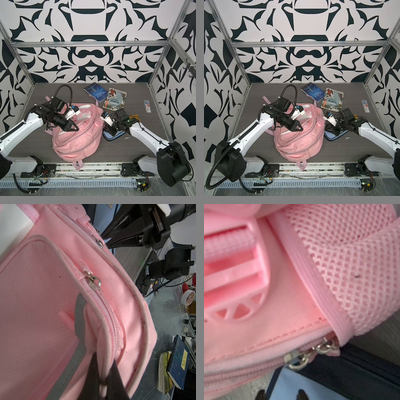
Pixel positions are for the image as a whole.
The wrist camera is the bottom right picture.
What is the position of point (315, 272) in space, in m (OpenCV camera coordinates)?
(0.005, -0.012, 0.076)

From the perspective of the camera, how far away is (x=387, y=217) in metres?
0.091

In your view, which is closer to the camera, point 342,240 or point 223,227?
point 223,227

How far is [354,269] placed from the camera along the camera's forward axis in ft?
0.260

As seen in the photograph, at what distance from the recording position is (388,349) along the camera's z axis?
0.566ft

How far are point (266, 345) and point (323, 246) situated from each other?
0.155ft

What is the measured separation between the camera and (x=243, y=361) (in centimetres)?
7.3

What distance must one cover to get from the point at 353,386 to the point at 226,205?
12.9cm

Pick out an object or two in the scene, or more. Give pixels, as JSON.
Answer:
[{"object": "mesh side pocket", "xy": [368, 248]}]

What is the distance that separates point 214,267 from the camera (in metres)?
0.060

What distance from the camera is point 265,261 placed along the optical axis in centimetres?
6.5

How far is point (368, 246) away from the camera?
0.269ft

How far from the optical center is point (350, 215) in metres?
0.081

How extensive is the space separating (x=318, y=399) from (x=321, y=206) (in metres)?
0.118

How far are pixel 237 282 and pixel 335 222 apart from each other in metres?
0.050

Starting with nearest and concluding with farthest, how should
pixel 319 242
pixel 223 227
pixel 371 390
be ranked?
pixel 223 227 < pixel 319 242 < pixel 371 390

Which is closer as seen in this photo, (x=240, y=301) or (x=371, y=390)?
(x=240, y=301)

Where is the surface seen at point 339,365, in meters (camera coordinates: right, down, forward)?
(0.026, 0.044, 0.134)
